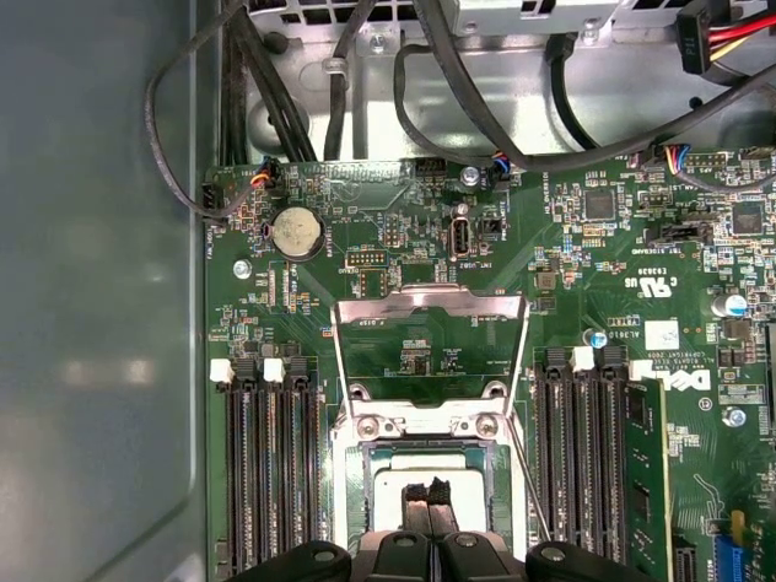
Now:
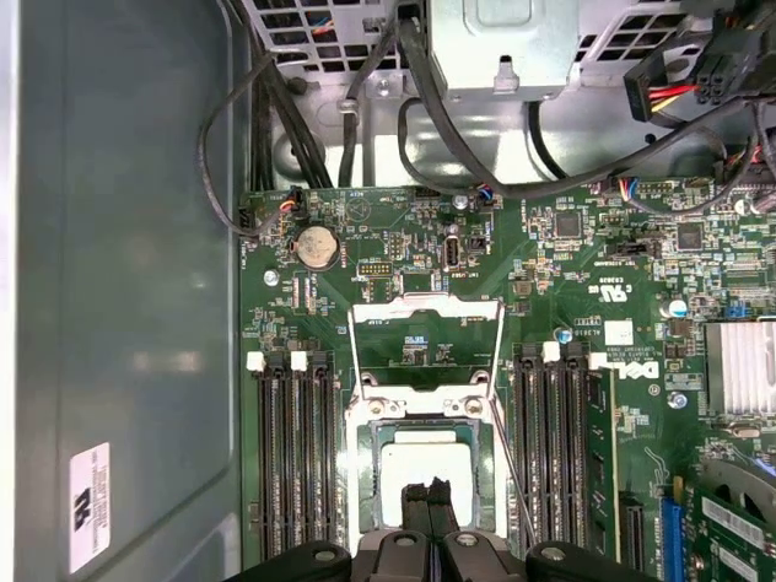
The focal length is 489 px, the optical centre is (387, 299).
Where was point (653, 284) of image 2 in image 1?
[704, 276]
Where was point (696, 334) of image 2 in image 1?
[756, 336]
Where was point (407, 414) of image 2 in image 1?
[405, 434]
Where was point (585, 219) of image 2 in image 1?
[620, 197]
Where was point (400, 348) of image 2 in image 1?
[398, 353]
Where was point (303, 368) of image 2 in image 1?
[279, 379]
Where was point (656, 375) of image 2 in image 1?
[707, 386]
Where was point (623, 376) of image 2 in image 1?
[667, 387]
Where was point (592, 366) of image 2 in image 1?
[633, 376]
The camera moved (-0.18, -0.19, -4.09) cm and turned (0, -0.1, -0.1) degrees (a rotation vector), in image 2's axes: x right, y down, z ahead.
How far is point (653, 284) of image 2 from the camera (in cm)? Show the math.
Match in image 1: (704, 276)
Lens distortion: small
Without the rotation = (704, 276) rotated by (0, 0.1, 0.1) degrees = (705, 277)
Parallax in x = 705 - 653 = 52 px
Pixels from centre = 705 - 387 = 318 px
Depth = (focal length * move right - pixels from centre * move ahead) / parallax = (489 * (-0.18) - 318 * (-4.09)) / 52 = (-88.02 - (-1300.62)) / 52 = 1212.6 / 52 = 23.3 cm
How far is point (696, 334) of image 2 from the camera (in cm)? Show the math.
Match in image 1: (756, 336)
Lens distortion: small
Without the rotation = (756, 336) rotated by (0, 0.1, 0.1) degrees = (757, 337)
Parallax in x = 757 - 696 = 61 px
Pixels from centre = 757 - 387 = 370 px
Depth = (focal length * move right - pixels from centre * move ahead) / parallax = (489 * (-0.18) - 370 * (-4.09)) / 61 = (-88.02 - (-1513.3)) / 61 = 1425.28 / 61 = 23.4 cm
